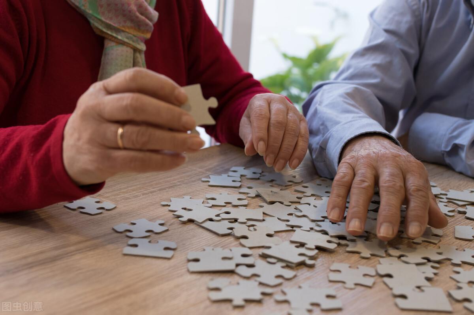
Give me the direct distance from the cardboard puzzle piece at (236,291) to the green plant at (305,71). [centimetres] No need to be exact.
About 127 cm, straight-line.
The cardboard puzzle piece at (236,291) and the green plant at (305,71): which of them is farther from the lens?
That's the green plant.
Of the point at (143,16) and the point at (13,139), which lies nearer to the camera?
Looks like the point at (13,139).
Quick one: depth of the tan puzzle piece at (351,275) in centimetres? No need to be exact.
The depth is 55 cm.
